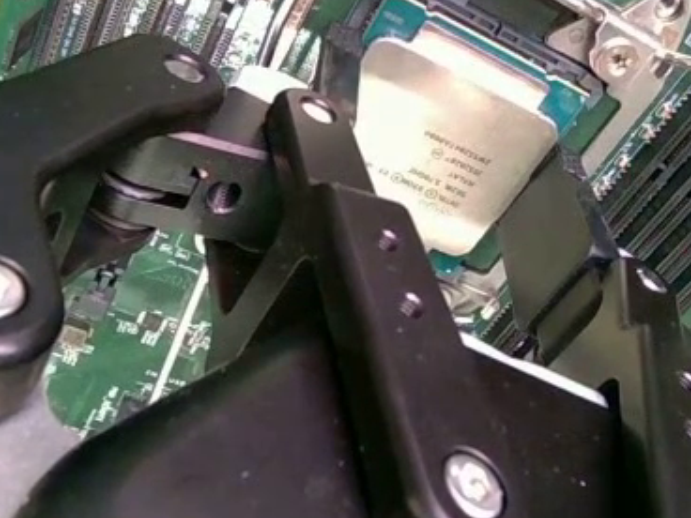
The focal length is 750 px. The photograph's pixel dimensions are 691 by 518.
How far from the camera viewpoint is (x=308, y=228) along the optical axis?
9.1cm

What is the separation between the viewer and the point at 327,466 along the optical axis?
0.221ft

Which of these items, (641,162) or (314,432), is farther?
(641,162)

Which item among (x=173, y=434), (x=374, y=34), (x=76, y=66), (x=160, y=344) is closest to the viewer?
(x=173, y=434)

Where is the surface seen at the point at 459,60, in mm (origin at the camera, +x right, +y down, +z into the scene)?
(21, -37, 134)

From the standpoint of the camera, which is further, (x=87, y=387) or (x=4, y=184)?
(x=87, y=387)

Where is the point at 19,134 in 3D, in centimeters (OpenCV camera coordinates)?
(-3.5, -1.3, 7.9)

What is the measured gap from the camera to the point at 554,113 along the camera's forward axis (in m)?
0.14

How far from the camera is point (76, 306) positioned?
0.620ft

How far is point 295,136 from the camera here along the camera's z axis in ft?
0.34

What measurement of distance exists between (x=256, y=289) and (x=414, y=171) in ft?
0.20

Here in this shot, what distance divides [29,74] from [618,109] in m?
0.11

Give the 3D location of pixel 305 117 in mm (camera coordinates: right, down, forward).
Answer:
(-6, -21, 107)

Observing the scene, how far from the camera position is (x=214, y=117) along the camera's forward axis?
10.8 centimetres

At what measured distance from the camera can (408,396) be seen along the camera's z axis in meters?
0.07

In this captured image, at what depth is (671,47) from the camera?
0.459 ft

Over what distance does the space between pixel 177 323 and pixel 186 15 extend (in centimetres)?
8.4

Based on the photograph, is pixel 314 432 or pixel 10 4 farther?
pixel 10 4

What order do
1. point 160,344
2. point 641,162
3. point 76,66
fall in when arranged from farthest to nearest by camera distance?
point 160,344
point 641,162
point 76,66

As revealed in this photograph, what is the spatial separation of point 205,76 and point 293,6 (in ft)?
0.12

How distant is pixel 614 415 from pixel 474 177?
0.227 ft

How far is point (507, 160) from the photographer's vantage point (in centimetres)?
14.8

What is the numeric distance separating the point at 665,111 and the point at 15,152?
12.6 centimetres
